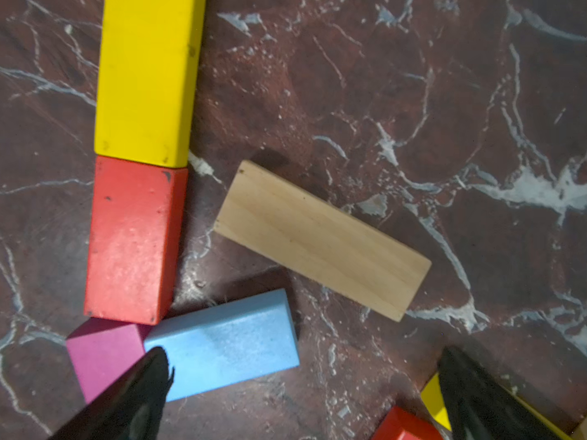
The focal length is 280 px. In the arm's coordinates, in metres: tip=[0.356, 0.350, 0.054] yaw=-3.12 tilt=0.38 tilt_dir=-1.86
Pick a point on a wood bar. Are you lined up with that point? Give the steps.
Wood bar: at (320, 239)
Where the gripper would land: (296, 315)
Error right in the picture ≈ 0.009 m
Error up in the picture ≈ 0.033 m
Picture right, in the arm's axes = (cos(yaw), sin(yaw)) = (cos(-3.12), sin(-3.12)) = (-1.000, -0.022)
Picture up, in the arm's axes = (-sin(yaw), cos(yaw)) = (0.022, -1.000)
Move = error right × picture right + error up × picture up = 0.009 × (-1.000, -0.022) + 0.033 × (0.022, -1.000) = (-0.008, -0.033) m
New position = tip + move = (0.356, 0.350) + (-0.008, -0.033) = (0.348, 0.317) m
Distance to move = √((-0.008)² + (-0.033)²) = 0.034 m
Lined up (within 0.02 m)? 0.034 ≥ 0.02, so no
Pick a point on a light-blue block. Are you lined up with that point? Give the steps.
Light-blue block: at (221, 344)
Where the gripper would land: (296, 315)
Error right in the picture ≈ -0.033 m
Error up in the picture ≈ -0.009 m
Picture right, in the arm's axes = (cos(yaw), sin(yaw)) = (cos(-3.12), sin(-3.12)) = (-1.000, -0.022)
Picture up, in the arm's axes = (-sin(yaw), cos(yaw)) = (0.022, -1.000)
Move = error right × picture right + error up × picture up = -0.033 × (-1.000, -0.022) + (-0.009) × (0.022, -1.000) = (0.033, 0.010) m
New position = tip + move = (0.356, 0.350) + (0.033, 0.010) = (0.389, 0.360) m
Distance to move = √(0.033² + 0.010²) = 0.034 m
Lined up (within 0.02 m)? 0.034 ≥ 0.02, so no
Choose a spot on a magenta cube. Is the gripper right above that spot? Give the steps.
Magenta cube: at (101, 353)
Where the gripper would land: (296, 315)
Error right in the picture ≈ -0.081 m
Error up in the picture ≈ -0.010 m
Picture right, in the arm's axes = (cos(yaw), sin(yaw)) = (cos(-3.12), sin(-3.12)) = (-1.000, -0.022)
Picture up, in the arm's axes = (-sin(yaw), cos(yaw)) = (0.022, -1.000)
Move = error right × picture right + error up × picture up = -0.081 × (-1.000, -0.022) + (-0.010) × (0.022, -1.000) = (0.081, 0.012) m
New position = tip + move = (0.356, 0.350) + (0.081, 0.012) = (0.437, 0.362) m
Distance to move = √(0.081² + 0.012²) = 0.082 m
Lined up (within 0.02 m)? 0.082 ≥ 0.02, so no
